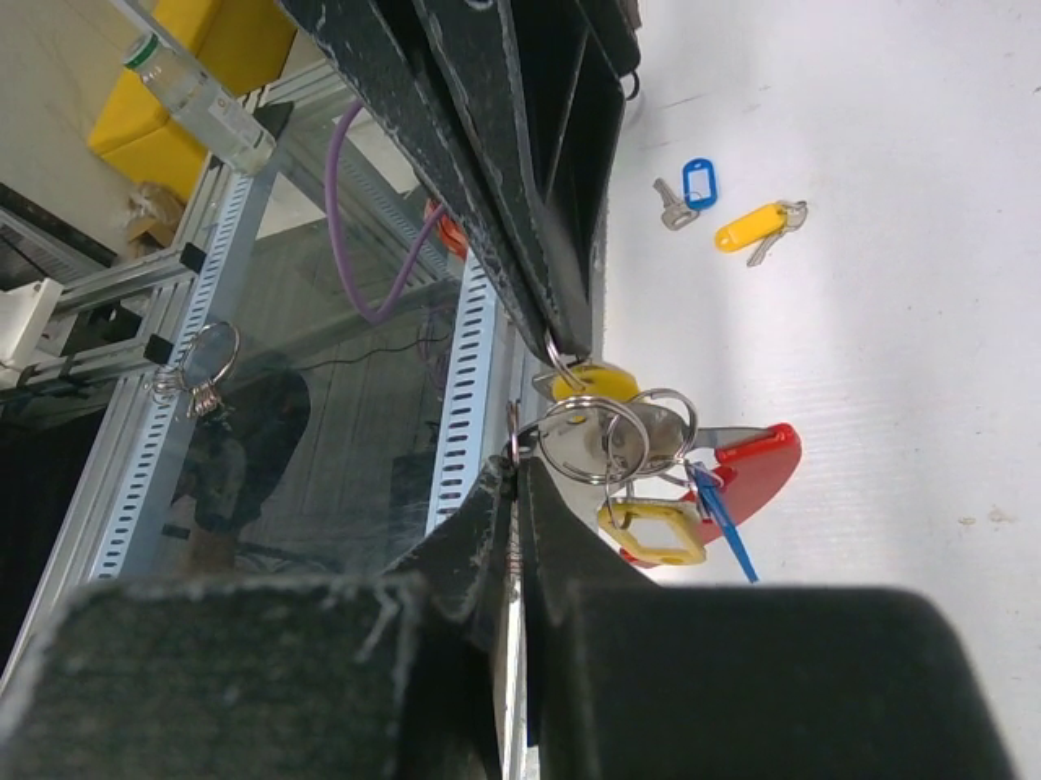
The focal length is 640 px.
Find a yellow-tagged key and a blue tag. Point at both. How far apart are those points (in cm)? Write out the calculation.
Yellow-tagged key: pixel (768, 220), depth ≈ 41.6 cm
Blue tag: pixel (700, 174), depth ≈ 45.9 cm
Gap in the image plane ≈ 5.6 cm
Depth gap = 45.9 − 41.6 = 4.3 cm
Distance = √(gap in the image plane² + depth gap²) = √(5.6² + 4.3²) = 7.1 cm
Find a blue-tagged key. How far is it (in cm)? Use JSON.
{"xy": [700, 475], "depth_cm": 16.8}
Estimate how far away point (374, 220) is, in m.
0.76
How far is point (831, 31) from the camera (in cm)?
46.6
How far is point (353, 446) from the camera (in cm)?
53.9
